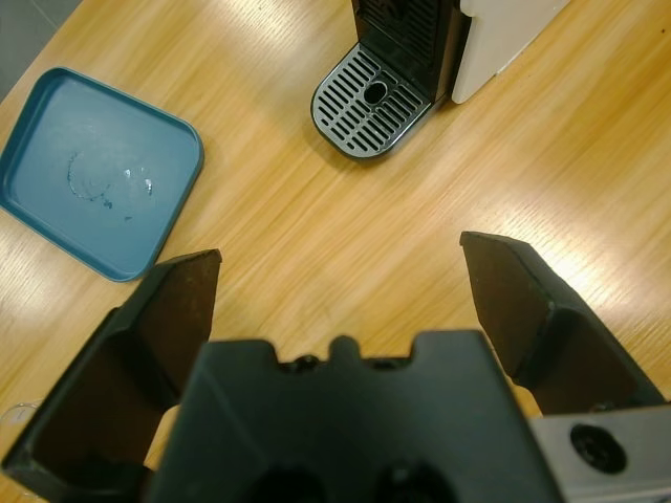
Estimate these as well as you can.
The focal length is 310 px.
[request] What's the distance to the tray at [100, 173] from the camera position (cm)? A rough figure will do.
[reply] Roughly 32cm.
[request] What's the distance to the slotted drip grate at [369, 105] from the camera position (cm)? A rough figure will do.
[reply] Roughly 25cm.
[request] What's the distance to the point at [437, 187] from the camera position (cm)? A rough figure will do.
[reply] Roughly 26cm.
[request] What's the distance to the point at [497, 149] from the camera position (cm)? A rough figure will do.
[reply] Roughly 26cm.
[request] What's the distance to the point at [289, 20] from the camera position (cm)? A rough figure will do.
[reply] Roughly 30cm.
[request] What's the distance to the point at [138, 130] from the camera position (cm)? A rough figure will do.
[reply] Roughly 31cm.
